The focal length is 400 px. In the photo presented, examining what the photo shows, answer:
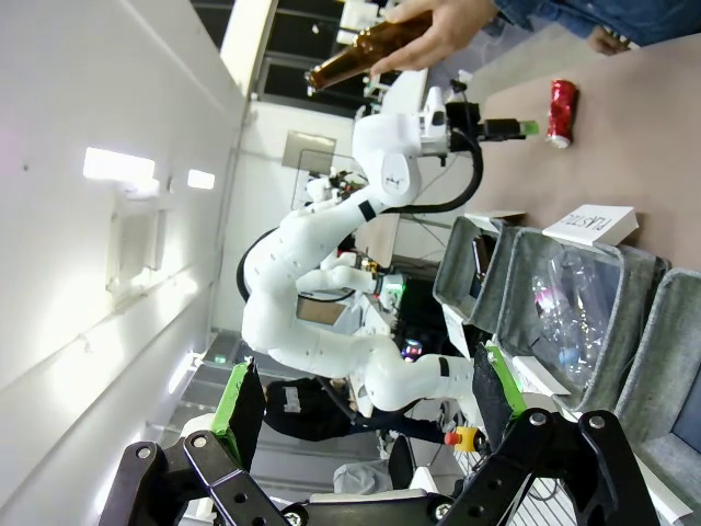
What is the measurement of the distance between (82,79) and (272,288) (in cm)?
184.3

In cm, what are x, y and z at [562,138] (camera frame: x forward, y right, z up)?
(64.4, 39.5, 24.5)

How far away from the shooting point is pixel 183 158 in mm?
3489

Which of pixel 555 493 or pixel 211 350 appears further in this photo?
pixel 211 350

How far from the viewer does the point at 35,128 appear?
52.88 inches

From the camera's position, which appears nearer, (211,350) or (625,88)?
(625,88)

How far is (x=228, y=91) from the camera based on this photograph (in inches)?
173.41

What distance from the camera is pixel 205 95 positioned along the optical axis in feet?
12.04

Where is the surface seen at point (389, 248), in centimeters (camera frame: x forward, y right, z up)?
(200.0, 19.7, 11.1)

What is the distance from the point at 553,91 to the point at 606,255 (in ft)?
1.15

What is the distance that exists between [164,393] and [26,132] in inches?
126.02

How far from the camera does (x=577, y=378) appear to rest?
1.713 ft

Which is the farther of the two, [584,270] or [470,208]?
[470,208]

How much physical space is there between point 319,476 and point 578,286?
11.803 feet

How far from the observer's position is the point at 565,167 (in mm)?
672

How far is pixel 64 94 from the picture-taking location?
1.49 meters

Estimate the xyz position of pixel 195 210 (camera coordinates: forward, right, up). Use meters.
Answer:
(4.165, -1.709, 0.655)

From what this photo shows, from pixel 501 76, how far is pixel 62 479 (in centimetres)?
409.7

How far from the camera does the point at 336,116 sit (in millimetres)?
5529

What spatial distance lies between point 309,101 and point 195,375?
4.06m

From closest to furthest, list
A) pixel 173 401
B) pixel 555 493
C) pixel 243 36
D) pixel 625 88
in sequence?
pixel 625 88, pixel 555 493, pixel 173 401, pixel 243 36

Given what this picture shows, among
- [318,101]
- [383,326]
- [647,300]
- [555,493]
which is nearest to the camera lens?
[647,300]

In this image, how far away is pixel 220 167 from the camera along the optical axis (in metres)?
4.87
